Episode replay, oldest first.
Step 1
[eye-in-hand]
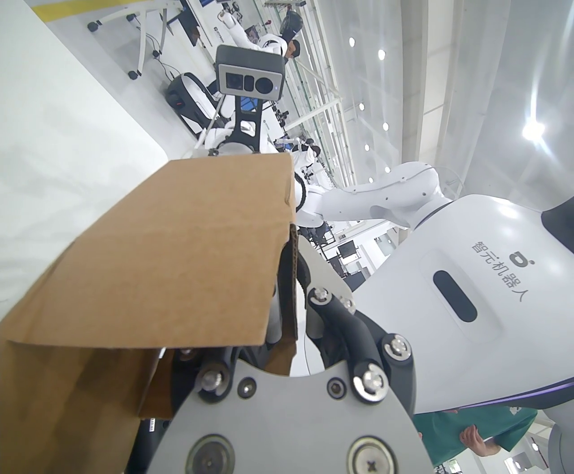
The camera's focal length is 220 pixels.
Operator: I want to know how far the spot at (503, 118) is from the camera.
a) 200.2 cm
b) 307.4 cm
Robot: b
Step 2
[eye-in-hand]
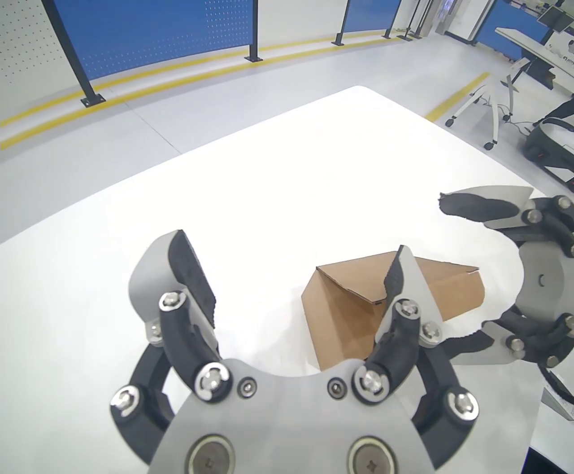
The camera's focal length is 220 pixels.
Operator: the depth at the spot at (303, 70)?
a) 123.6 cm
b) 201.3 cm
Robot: b
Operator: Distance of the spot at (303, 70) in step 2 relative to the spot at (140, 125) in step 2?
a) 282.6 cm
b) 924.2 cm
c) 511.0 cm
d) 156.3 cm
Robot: d
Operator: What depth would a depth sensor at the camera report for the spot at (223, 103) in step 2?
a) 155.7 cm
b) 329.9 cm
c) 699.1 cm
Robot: a
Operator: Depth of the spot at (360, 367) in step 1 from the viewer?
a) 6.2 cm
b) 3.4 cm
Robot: a
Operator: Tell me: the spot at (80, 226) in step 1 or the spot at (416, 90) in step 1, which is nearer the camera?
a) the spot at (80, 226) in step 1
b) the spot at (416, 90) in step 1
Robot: a
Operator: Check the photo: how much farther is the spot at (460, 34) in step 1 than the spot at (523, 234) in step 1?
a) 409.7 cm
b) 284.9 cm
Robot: b
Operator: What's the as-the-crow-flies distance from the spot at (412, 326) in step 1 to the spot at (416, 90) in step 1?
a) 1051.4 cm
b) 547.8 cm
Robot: b
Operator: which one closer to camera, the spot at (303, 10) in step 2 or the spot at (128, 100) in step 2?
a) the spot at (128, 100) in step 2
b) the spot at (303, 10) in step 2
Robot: a
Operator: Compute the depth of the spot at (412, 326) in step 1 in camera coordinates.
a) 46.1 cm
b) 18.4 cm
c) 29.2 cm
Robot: c
